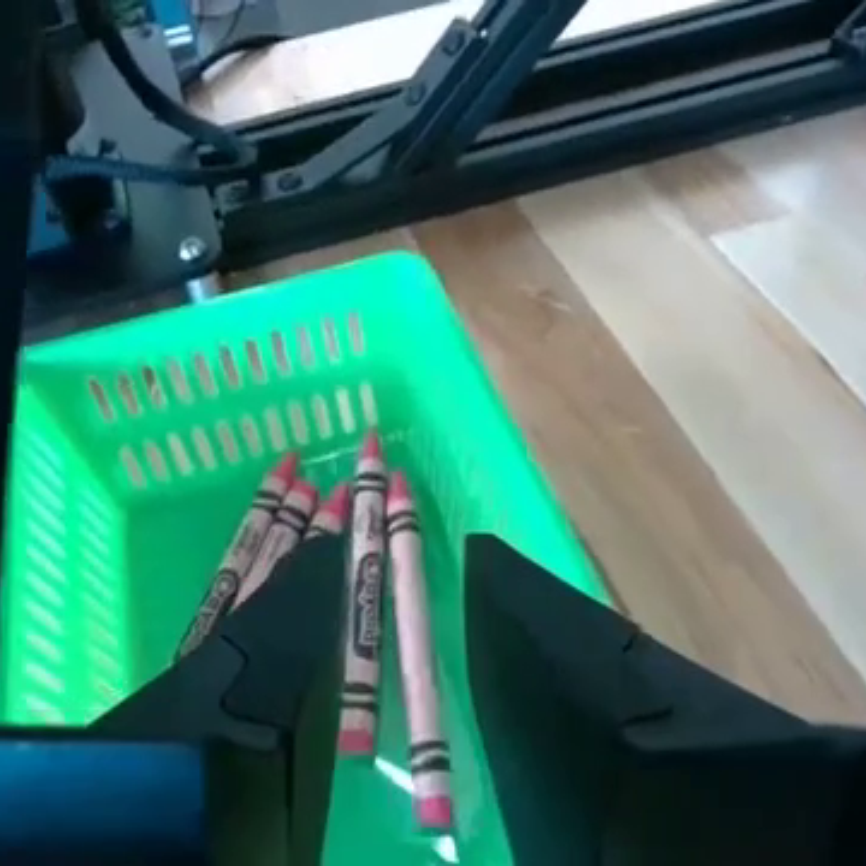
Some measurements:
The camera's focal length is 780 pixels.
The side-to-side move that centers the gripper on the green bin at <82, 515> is 3.1 inches left.
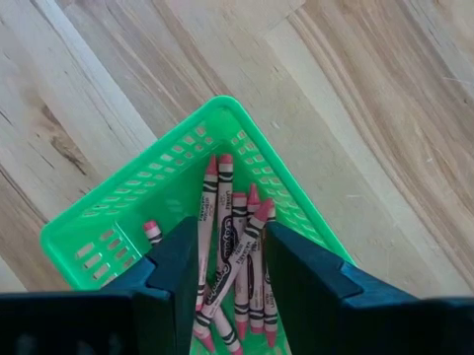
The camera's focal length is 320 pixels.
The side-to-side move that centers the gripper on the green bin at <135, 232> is 2.3 inches left.
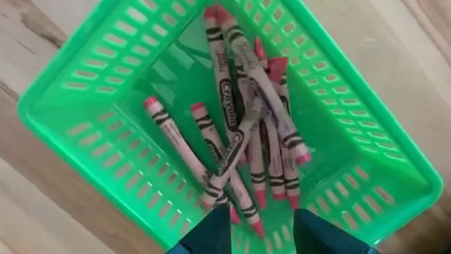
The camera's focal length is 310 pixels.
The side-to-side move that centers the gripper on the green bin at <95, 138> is 3.3 inches left.
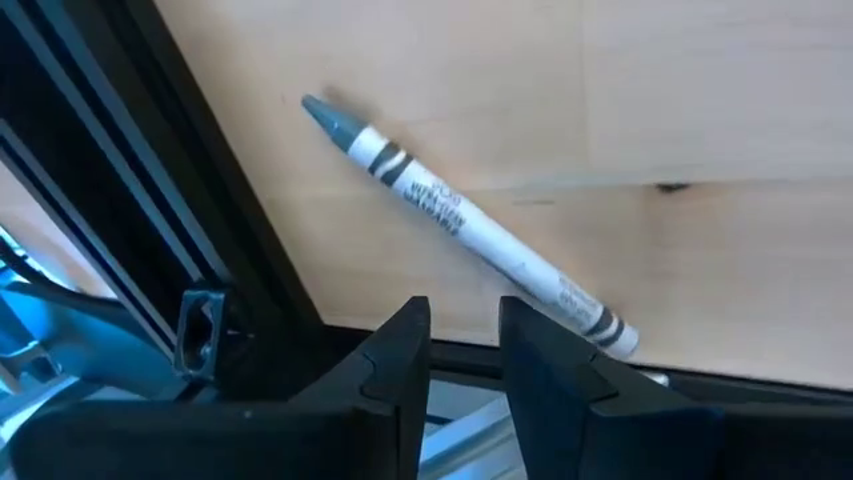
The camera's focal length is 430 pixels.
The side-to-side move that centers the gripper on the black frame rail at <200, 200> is 3.0 inches left.
